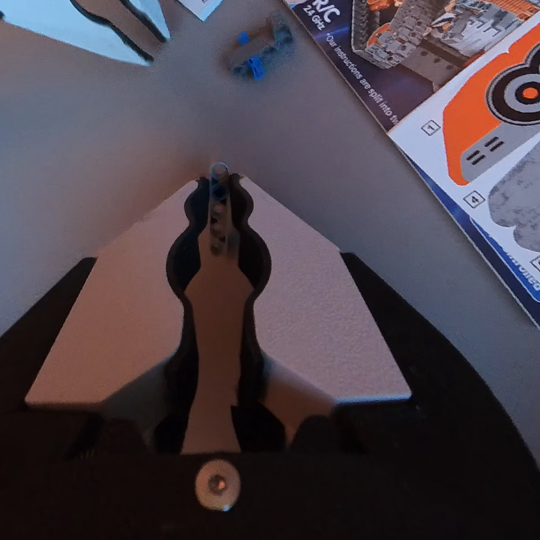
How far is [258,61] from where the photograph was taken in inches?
6.24

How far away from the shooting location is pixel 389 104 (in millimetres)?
142

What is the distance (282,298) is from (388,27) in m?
0.123

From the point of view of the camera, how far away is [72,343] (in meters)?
0.073

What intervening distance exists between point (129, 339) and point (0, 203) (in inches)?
8.31

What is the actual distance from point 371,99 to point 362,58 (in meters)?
0.019

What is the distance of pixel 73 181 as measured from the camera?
200 millimetres

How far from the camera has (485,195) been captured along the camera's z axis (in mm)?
130

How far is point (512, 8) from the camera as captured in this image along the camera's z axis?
0.130m

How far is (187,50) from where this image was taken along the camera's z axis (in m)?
0.180

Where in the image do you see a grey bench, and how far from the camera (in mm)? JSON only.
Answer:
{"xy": [63, 154], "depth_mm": 205}

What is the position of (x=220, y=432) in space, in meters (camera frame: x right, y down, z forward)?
(-0.020, 0.060, 0.157)

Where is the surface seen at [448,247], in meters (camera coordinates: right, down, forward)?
(0.057, -0.009, 0.134)

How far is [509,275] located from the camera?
12.7 centimetres

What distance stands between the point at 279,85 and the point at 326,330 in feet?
0.401
